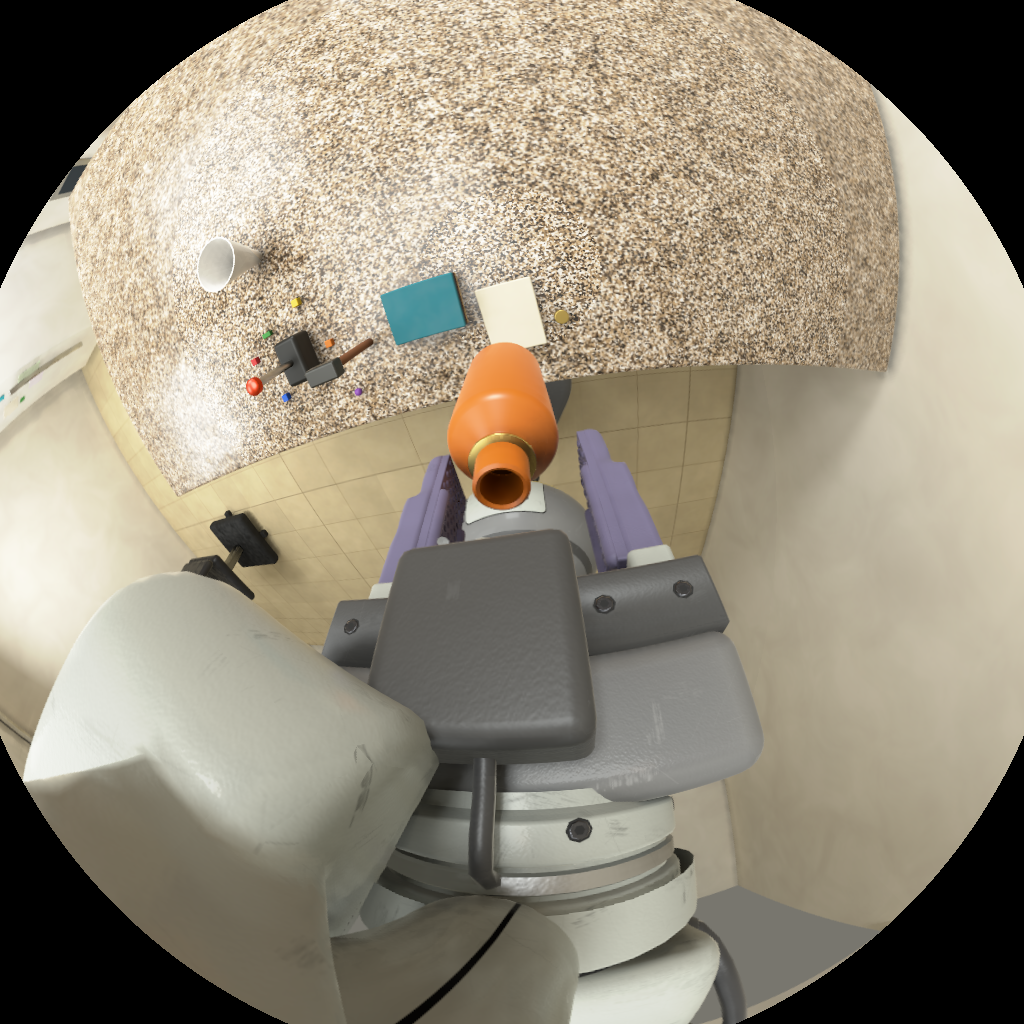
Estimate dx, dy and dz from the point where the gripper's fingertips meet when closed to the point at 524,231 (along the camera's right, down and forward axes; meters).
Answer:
(0.018, -0.449, 0.271)

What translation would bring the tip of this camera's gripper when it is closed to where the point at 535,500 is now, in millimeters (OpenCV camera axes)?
(38, 1, 428)

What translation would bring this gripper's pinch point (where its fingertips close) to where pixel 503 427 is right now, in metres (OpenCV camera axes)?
(-0.006, -0.011, -0.033)

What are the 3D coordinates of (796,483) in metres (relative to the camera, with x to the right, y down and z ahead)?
(1.261, -0.126, 1.116)

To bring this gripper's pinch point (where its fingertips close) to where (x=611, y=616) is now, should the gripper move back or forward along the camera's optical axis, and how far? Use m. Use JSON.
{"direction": "back", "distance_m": 0.092}

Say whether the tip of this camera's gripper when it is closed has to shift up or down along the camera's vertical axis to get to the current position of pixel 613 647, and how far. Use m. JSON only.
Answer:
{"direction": "down", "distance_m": 0.047}

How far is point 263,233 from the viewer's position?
1.189 ft

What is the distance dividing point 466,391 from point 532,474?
4.8cm

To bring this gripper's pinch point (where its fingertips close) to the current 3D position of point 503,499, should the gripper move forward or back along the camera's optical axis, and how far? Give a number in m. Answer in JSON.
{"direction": "back", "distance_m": 0.033}

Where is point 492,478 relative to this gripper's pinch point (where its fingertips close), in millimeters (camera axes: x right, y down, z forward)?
(-10, 8, -25)

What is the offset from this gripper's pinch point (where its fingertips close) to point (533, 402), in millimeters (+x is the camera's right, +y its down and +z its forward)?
(6, -22, -30)

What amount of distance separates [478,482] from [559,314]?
0.53 metres

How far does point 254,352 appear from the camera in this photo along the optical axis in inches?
20.83

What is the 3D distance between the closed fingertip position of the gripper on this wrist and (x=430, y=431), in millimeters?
1641

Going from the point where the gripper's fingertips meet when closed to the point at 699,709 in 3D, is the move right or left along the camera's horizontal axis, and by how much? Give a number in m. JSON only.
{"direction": "right", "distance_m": 0.030}

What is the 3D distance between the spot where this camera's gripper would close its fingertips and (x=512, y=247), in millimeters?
516

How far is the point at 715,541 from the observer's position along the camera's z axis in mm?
2078

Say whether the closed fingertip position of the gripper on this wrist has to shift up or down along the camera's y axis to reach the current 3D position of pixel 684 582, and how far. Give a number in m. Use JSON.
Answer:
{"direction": "down", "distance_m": 0.036}

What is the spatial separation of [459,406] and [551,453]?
0.04 metres

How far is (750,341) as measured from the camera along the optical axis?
0.53 meters
